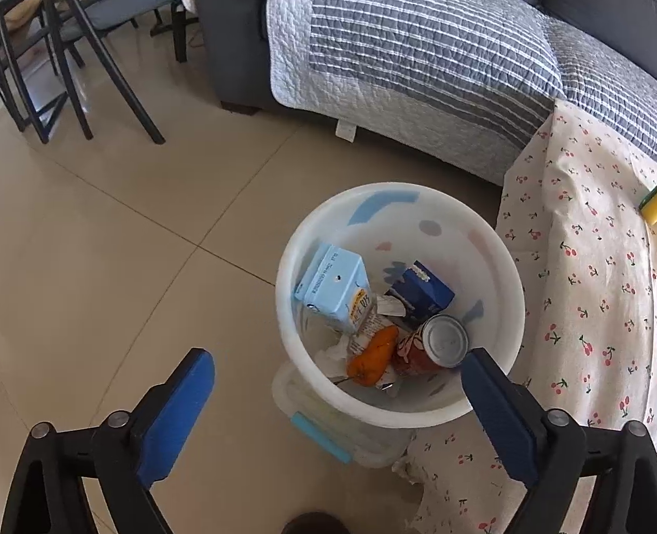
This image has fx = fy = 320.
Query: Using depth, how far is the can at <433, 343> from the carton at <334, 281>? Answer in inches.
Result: 4 inches
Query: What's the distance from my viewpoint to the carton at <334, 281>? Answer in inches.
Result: 9 inches
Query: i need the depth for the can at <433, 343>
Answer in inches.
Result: 11 inches
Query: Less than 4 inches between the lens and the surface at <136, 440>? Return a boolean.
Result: True
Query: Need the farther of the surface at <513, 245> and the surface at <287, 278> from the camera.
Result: The surface at <513, 245>
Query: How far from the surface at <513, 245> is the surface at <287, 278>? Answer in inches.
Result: 12 inches
